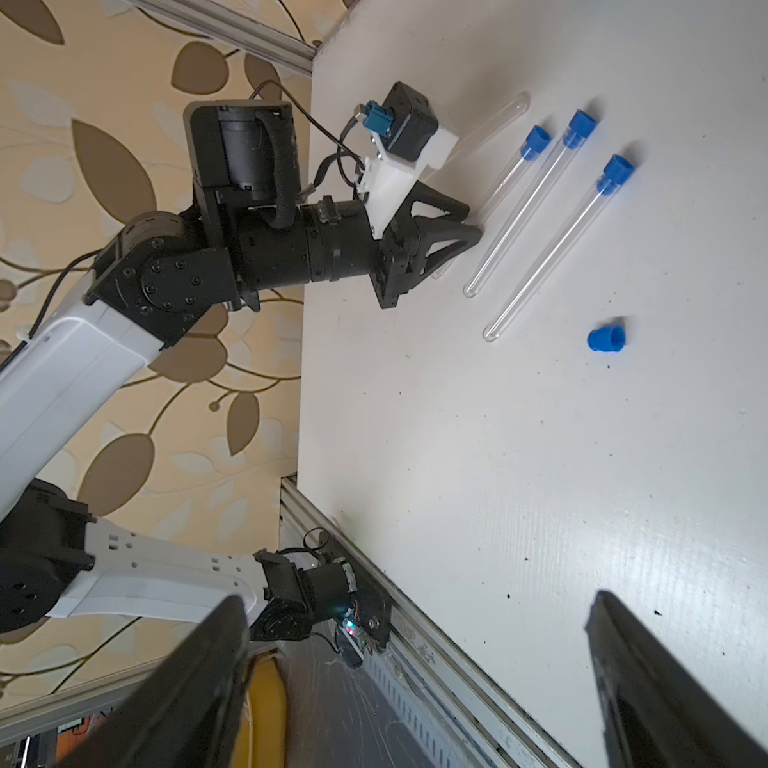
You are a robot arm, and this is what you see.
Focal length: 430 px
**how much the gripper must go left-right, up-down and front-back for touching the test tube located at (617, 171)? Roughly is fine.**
13cm to the right, 7cm up, 24cm forward.

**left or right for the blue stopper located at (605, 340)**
Right.

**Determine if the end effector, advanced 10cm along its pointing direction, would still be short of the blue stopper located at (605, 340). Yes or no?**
Yes.

